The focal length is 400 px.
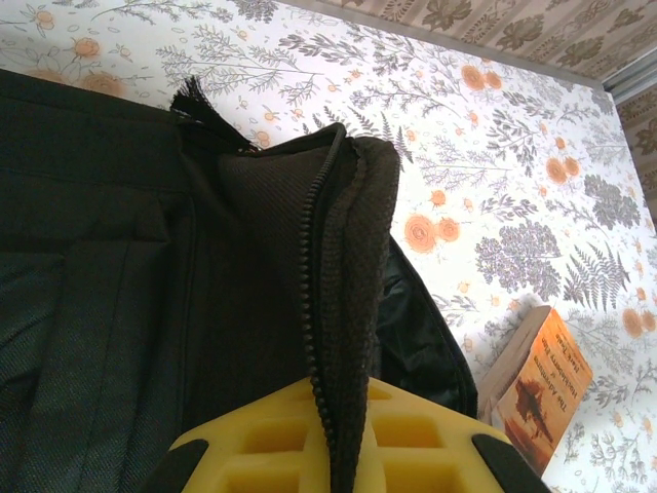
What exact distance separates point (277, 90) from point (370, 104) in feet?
0.364

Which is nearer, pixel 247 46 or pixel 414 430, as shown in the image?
pixel 414 430

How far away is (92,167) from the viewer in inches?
11.23

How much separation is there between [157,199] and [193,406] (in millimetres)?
149

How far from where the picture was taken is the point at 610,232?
0.592 metres

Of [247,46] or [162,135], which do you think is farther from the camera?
[247,46]

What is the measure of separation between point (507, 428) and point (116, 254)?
37.8 centimetres

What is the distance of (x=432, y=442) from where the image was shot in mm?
70

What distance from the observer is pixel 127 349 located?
0.824ft

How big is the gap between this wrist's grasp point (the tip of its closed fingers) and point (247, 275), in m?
0.201

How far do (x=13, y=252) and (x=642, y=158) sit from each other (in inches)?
35.84

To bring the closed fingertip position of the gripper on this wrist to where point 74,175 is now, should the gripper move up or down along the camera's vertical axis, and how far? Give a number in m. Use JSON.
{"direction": "up", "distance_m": 0.085}

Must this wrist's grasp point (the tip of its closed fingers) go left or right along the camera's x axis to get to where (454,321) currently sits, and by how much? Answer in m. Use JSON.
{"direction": "right", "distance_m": 0.129}

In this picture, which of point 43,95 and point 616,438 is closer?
point 43,95

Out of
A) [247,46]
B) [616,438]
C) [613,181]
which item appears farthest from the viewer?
[613,181]

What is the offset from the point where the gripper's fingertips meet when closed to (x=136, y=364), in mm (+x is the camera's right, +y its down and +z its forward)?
(-125, 39, 156)

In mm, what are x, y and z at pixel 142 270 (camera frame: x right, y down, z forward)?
(-130, 16, 273)

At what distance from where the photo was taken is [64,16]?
0.341 metres

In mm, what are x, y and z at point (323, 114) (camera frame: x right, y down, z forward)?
(-9, -142, 429)

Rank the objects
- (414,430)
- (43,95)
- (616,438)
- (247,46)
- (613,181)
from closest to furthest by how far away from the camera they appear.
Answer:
(414,430)
(43,95)
(247,46)
(616,438)
(613,181)

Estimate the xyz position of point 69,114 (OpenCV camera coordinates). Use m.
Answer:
(-0.190, -0.096, 0.286)

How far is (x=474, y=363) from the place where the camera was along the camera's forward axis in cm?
42.4

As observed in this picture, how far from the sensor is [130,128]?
0.303m

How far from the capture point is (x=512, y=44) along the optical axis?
61.8 cm

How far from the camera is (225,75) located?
392 mm

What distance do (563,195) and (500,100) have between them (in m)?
0.163

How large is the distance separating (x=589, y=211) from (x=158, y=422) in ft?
2.023
